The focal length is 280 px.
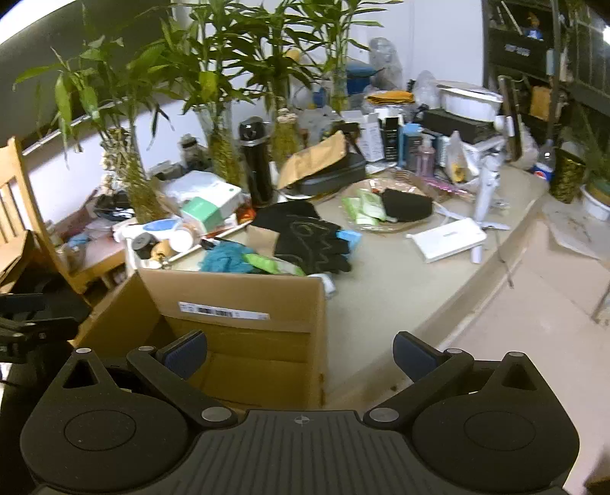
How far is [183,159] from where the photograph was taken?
1.046 m

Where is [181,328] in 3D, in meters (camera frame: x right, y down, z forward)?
(-0.181, 0.095, 0.399)

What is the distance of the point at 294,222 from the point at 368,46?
143.6cm

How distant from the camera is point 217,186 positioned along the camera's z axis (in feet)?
2.212

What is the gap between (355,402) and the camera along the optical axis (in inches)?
17.29

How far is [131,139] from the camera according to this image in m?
0.574

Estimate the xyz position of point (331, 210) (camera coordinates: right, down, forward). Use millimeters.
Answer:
(74, -137, 714)

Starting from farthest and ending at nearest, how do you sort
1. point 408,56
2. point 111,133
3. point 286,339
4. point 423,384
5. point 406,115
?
1. point 408,56
2. point 406,115
3. point 111,133
4. point 286,339
5. point 423,384

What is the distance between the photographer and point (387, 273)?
537 millimetres

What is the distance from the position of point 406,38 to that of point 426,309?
153.1cm

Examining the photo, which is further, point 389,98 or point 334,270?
point 389,98

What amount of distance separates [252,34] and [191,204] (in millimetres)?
519

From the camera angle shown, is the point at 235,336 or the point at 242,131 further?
the point at 242,131

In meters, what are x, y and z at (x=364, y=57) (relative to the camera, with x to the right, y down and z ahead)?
(0.354, -1.171, 1.274)

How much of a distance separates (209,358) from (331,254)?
0.855ft

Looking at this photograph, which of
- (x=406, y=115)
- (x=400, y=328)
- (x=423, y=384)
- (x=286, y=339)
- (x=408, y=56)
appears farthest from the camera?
(x=408, y=56)

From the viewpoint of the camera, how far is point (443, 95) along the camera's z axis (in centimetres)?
75.9

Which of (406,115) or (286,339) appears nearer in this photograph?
(286,339)

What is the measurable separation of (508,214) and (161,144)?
132.9 centimetres

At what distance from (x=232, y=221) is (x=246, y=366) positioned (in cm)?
38.4

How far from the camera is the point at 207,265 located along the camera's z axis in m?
0.479

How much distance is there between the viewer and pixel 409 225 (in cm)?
62.1

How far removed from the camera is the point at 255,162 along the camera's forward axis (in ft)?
2.129
